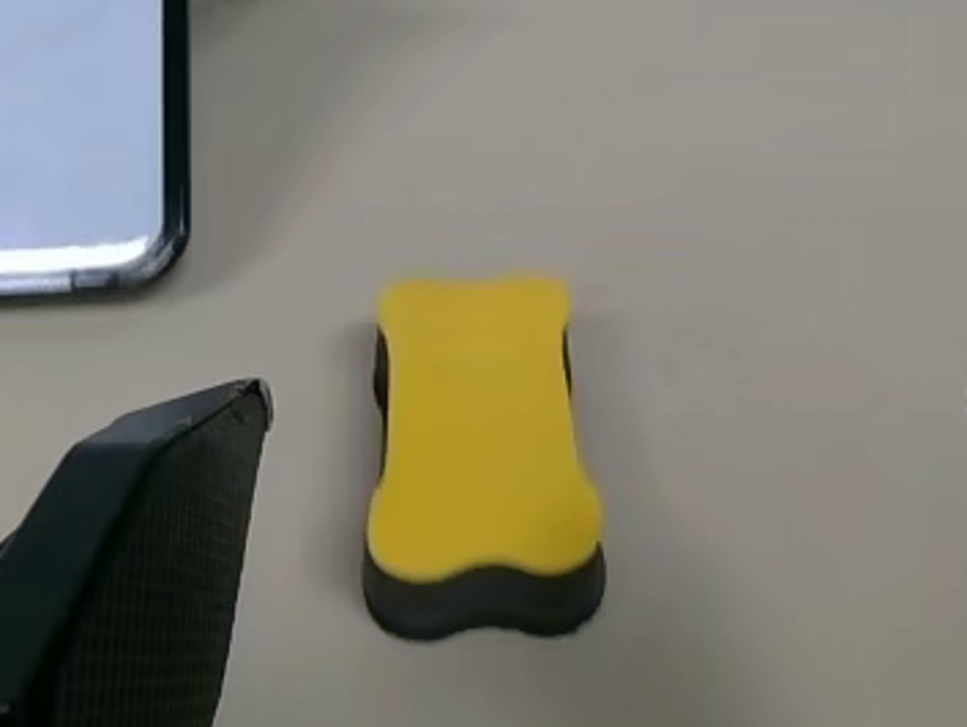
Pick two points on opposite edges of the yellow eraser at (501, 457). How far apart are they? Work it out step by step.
Physical size ~ 3.1 cm
Endpoints: (385, 461), (576, 455)
Apparent size = sqrt((576 - 385)**2 + (461 - 455)**2) = 191 px
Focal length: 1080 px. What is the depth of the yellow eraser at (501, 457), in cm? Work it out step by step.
Depth = focal length * physical size / apparent size = 1080 * 3.1 / 191 = 17.5 cm
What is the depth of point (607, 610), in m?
0.17
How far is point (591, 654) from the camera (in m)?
0.17
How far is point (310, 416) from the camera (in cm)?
20.3
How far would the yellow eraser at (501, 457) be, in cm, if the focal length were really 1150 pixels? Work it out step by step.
Depth = focal length * physical size / apparent size = 1150 * 3.1 / 191 = 18.7 cm
